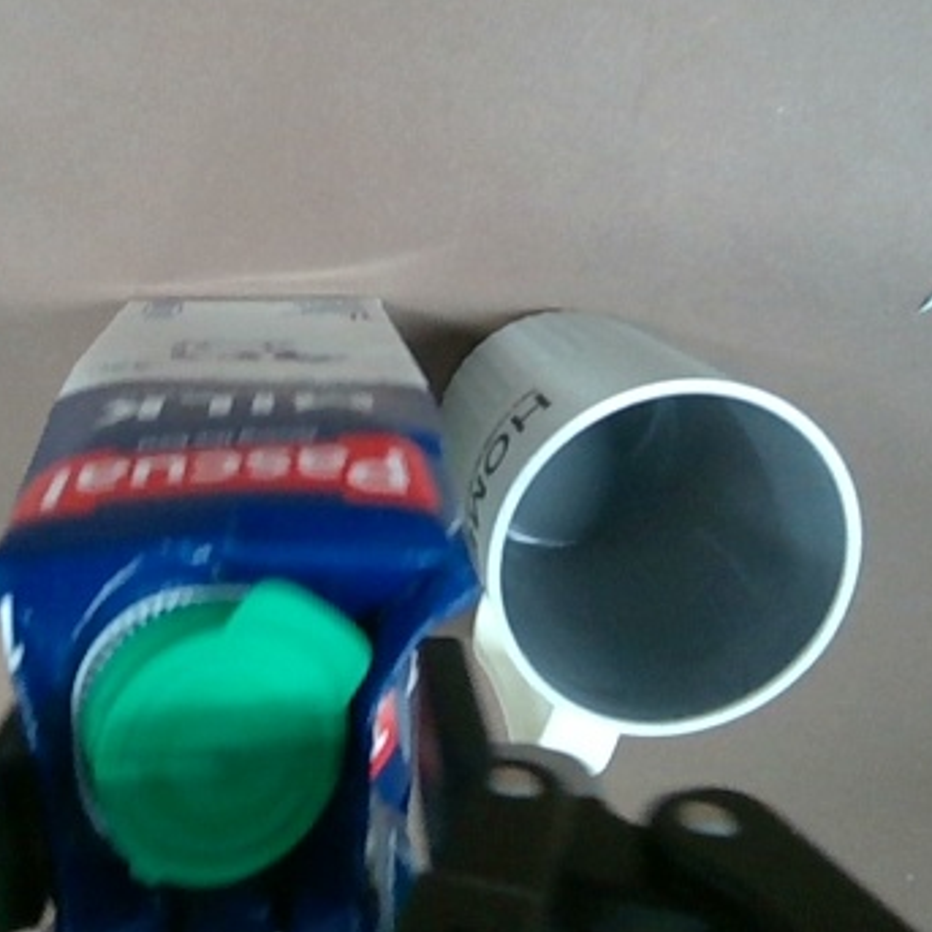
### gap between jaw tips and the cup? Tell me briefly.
Distance from the claw tips to the cup is estimated at 0.173 m.

